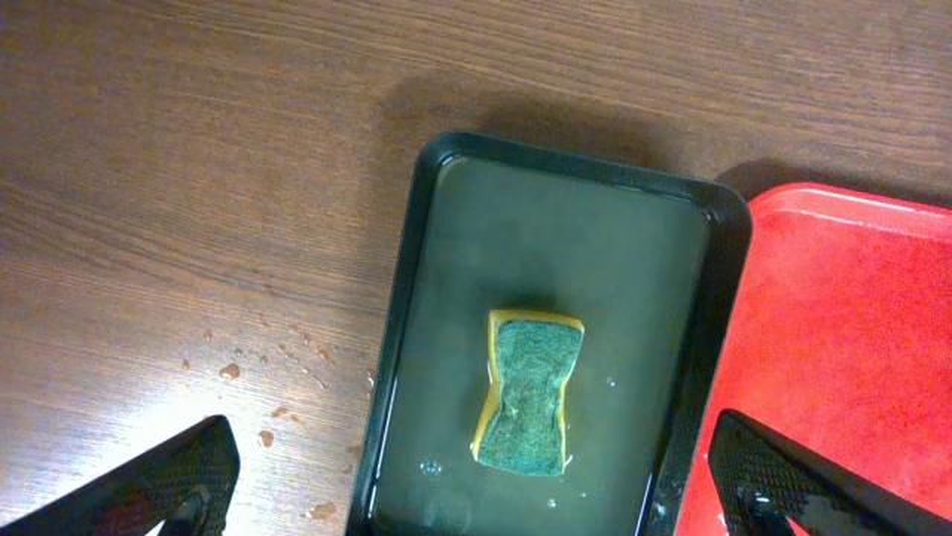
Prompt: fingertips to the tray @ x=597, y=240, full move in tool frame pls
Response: right 7.5 cm, down 4.5 cm, forward 21.0 cm

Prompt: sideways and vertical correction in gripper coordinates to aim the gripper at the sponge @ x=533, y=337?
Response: right 3.3 cm, down 8.8 cm

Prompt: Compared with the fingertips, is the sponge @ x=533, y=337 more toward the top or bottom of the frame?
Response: top

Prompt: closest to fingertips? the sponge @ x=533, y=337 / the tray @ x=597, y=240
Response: the sponge

